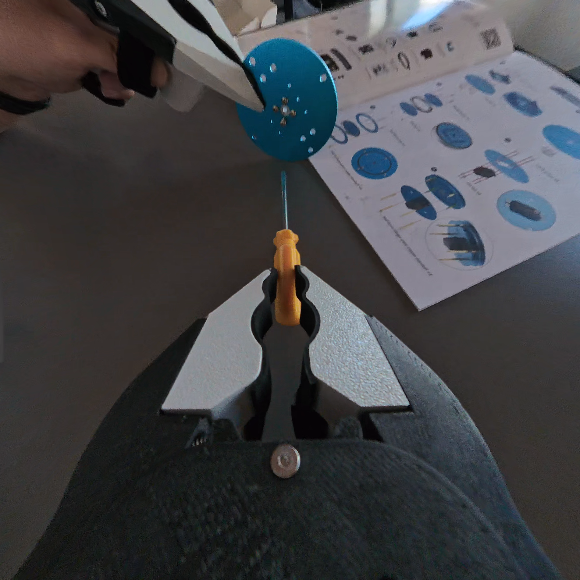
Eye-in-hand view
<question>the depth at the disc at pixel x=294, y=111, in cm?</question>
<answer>approximately 19 cm</answer>
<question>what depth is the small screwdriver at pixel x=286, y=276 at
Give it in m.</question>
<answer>approximately 0.14 m</answer>
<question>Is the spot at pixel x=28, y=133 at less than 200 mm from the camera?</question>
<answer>nope</answer>
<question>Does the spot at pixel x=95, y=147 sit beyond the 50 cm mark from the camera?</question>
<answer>nope</answer>
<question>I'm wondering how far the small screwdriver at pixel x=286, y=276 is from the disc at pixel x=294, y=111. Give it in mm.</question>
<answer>approximately 138 mm</answer>
